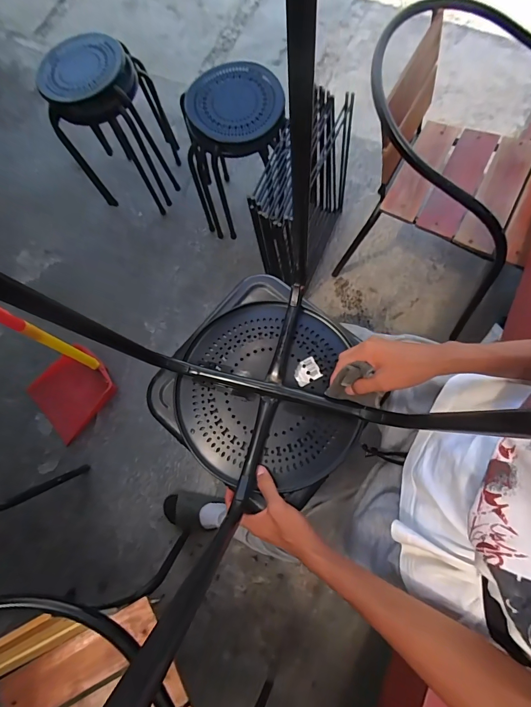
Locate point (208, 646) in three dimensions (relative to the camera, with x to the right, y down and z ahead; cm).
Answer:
(-17.0, 86.6, 104.4)

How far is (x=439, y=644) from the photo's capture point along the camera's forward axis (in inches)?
13.02

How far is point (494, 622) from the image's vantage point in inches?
13.98

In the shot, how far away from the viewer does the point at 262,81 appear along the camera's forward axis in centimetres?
100.4

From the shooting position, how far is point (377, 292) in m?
1.364

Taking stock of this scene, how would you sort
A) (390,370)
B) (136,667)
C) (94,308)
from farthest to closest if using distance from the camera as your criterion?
(94,308) → (390,370) → (136,667)

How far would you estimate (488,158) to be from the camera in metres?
1.082

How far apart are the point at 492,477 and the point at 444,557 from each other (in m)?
0.115

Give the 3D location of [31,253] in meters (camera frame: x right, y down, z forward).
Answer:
(-1.002, -0.430, 1.512)

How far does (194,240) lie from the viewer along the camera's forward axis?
147.4cm

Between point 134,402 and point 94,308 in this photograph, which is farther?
point 94,308

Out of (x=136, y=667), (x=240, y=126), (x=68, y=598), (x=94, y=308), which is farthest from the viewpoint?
(x=94, y=308)

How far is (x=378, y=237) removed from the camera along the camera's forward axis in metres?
1.435

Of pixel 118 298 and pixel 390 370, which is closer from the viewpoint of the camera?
pixel 390 370

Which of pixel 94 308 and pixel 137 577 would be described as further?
pixel 94 308

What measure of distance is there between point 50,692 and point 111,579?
0.397m

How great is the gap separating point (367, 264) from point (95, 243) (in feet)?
3.716

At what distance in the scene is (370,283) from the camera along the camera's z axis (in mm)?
1369

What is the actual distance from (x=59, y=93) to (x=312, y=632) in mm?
1822

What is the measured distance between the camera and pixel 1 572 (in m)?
1.106

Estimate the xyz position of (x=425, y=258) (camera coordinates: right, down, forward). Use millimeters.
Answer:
(623, -370, 1375)

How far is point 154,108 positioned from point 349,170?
0.845 metres

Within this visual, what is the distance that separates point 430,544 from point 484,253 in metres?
0.828
